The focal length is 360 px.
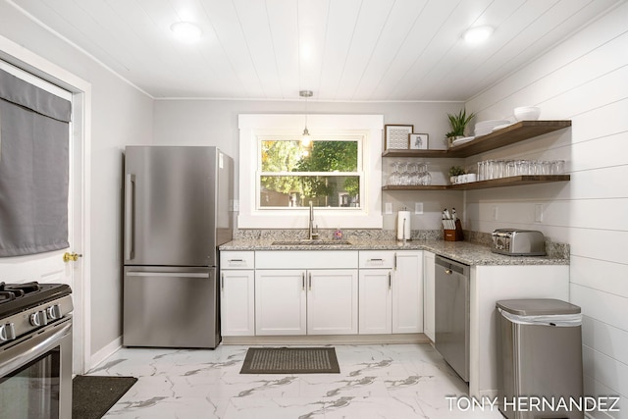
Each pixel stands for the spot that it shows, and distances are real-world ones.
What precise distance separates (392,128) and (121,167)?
264 centimetres

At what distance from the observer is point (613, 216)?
77.9 inches

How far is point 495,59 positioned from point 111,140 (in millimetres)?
3092

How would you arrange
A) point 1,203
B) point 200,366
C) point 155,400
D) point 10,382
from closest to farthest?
point 10,382 → point 1,203 → point 155,400 → point 200,366

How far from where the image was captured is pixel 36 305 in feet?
4.66

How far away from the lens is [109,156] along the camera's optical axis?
2.92 meters

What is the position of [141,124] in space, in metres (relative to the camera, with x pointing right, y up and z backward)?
(-1.67, 0.83, -3.45)

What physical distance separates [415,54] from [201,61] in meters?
1.61

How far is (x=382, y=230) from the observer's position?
12.3 ft

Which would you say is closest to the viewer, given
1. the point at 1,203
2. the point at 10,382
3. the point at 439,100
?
the point at 10,382

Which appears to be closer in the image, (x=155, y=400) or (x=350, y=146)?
(x=155, y=400)

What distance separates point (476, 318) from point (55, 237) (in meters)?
2.78

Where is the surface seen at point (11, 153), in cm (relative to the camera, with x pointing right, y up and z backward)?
(-168, 31, -198)

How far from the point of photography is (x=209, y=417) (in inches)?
82.7

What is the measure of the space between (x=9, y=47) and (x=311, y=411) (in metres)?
2.66

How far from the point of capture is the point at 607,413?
1.97m

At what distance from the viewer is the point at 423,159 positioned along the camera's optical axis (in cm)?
378

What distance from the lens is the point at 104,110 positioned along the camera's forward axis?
9.35ft

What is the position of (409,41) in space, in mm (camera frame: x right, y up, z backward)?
(645, 1132, -2402)

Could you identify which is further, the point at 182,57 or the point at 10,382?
the point at 182,57

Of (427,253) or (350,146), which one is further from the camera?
(350,146)

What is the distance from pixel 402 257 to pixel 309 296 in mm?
898

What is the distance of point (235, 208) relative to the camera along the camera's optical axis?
146 inches
